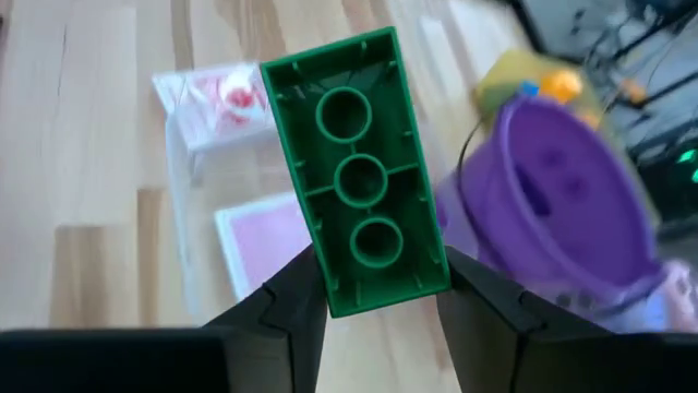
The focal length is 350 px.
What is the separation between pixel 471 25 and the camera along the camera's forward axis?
1.892ft

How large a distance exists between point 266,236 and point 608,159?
29.9 centimetres

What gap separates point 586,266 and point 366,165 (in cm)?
29.5

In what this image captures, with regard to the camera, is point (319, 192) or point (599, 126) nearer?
point (319, 192)

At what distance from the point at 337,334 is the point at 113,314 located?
0.150m

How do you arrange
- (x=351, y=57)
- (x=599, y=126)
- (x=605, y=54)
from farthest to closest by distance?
(x=605, y=54) → (x=599, y=126) → (x=351, y=57)

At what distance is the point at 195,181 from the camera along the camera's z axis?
26.9cm

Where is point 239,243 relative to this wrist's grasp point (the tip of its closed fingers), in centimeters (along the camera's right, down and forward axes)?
(-8.4, 1.3, 13.0)

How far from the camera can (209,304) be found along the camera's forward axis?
0.240 metres

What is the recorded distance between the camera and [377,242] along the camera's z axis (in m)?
0.093

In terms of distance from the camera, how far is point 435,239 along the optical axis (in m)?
0.087

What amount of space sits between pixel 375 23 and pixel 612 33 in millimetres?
3848

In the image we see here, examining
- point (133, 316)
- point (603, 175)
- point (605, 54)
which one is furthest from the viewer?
point (605, 54)

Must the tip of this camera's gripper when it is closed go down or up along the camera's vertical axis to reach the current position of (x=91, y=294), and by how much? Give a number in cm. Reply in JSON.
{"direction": "down", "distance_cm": 4.0}

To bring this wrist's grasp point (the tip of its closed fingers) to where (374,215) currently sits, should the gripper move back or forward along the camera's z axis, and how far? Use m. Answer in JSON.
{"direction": "back", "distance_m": 0.021}

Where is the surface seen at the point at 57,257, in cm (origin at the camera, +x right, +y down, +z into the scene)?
(-17.6, 3.6, 21.2)

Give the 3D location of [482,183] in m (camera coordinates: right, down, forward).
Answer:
(0.096, -0.010, 0.255)

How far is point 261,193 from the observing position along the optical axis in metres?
0.290

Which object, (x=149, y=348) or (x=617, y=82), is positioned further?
(x=617, y=82)

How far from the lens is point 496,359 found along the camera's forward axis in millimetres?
68

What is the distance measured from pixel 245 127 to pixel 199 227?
0.087m

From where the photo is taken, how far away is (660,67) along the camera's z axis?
2935 mm

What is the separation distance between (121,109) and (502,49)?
1.882ft

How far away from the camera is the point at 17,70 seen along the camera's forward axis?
24.2 cm

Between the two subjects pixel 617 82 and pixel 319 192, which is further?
pixel 617 82

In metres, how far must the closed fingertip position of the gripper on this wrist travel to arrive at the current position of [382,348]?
0.205

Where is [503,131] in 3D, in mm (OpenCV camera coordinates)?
(107, -46, 244)
